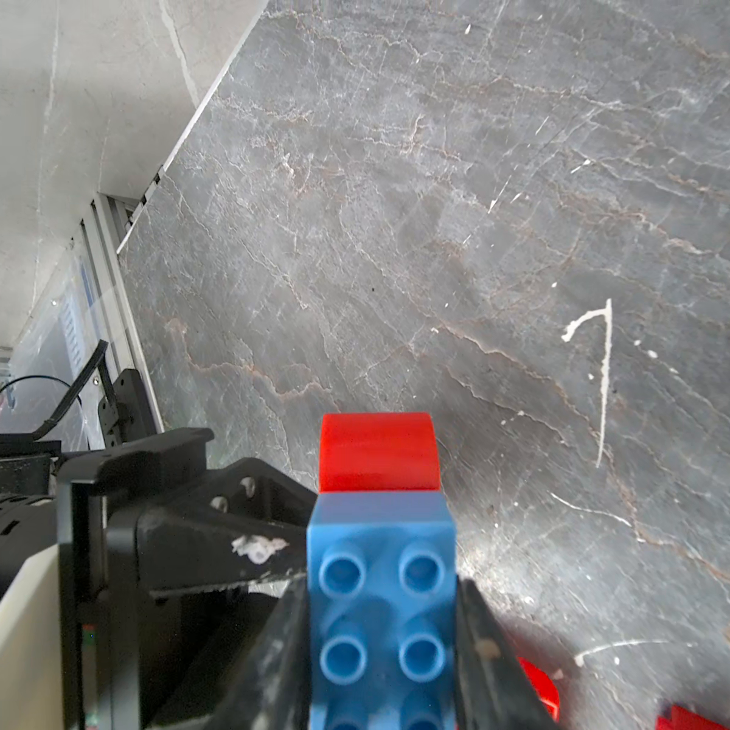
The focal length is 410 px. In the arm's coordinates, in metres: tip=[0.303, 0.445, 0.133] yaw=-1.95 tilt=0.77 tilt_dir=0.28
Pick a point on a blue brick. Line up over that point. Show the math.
Blue brick: at (381, 607)
Spot straight below the gripper: (392, 599)
Error right in the picture ~ 0.007 m (measured in the arm's xy plane; from this camera angle, the point appears left of the landing spot)
Error up in the picture ~ 0.005 m
Picture right, in the arm's axes = (cos(yaw), sin(yaw)) = (cos(-1.95), sin(-1.95)) = (-0.370, -0.929)
Picture up, in the arm's axes = (-sin(yaw), cos(yaw)) = (0.929, -0.370)
Move = error right * picture right + error up * picture up = 0.007 * (-0.370, -0.929) + 0.005 * (0.929, -0.370) = (0.002, -0.008) m
Target = tip + move = (0.303, 0.445) + (0.002, -0.008) = (0.305, 0.437) m
Length of the move = sqrt(0.002**2 + (-0.008)**2) = 0.008 m
Lined up already (within 0.02 m)? 0.008 < 0.02, so yes
